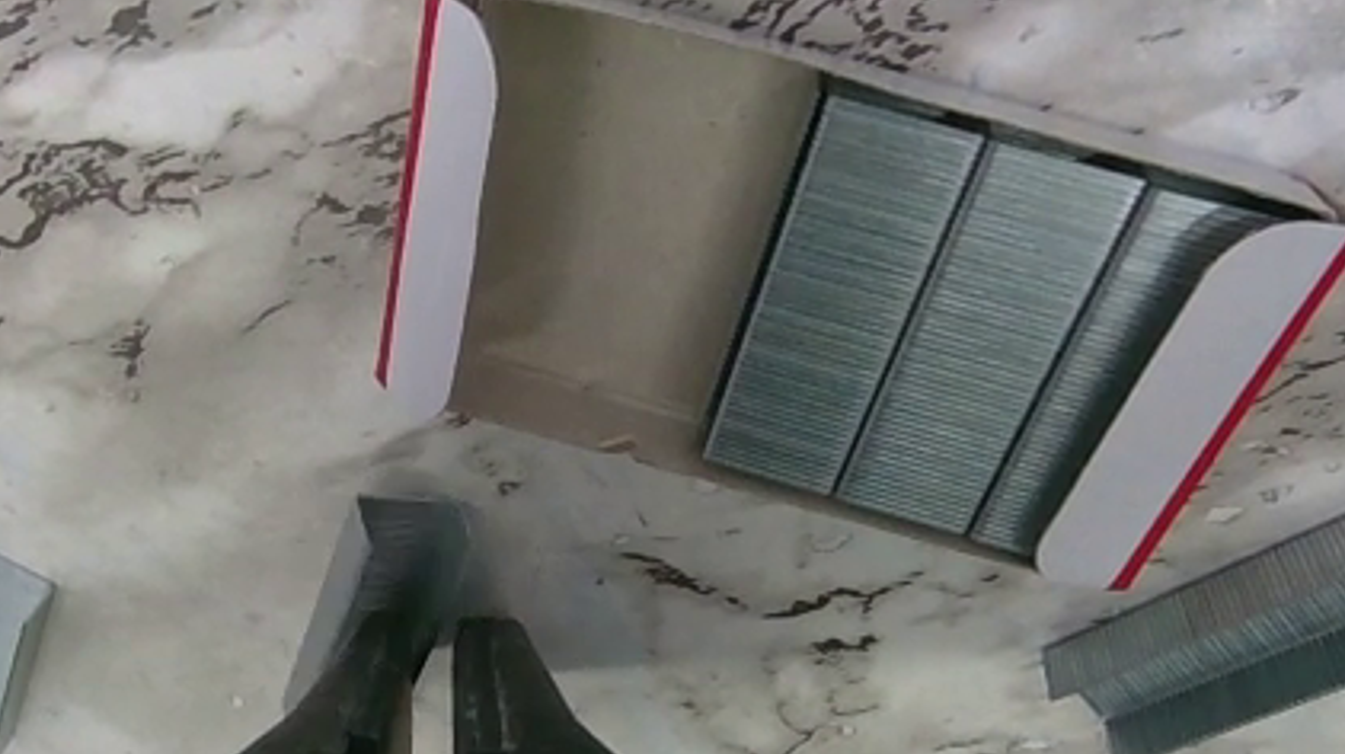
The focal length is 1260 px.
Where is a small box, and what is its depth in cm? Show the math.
Location: (605, 151)
Opposite edges: (404, 180), (1252, 395)
Span in pixels = √((1252 - 404)² + (395 - 180)²) = 875 px
Physical span ≈ 7.2 cm
Distance = focal length · physical span / span in pixels = 1260 · 7.2 / 875 = 10.4 cm
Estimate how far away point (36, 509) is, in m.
0.156
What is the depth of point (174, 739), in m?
0.177
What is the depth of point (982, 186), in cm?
9.8
